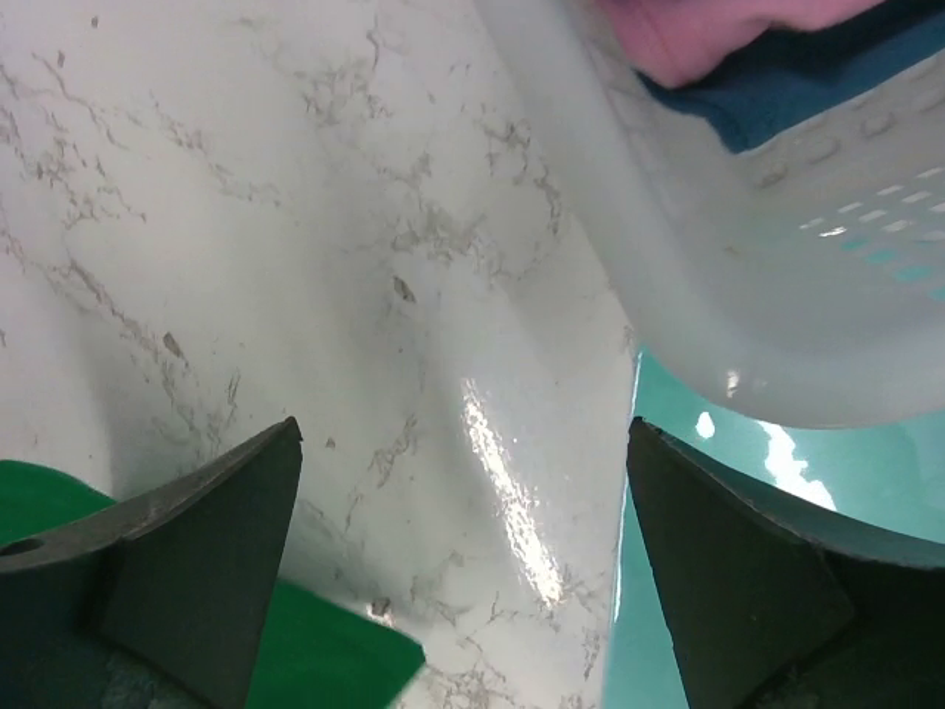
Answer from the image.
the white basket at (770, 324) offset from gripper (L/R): Right by 6 cm.
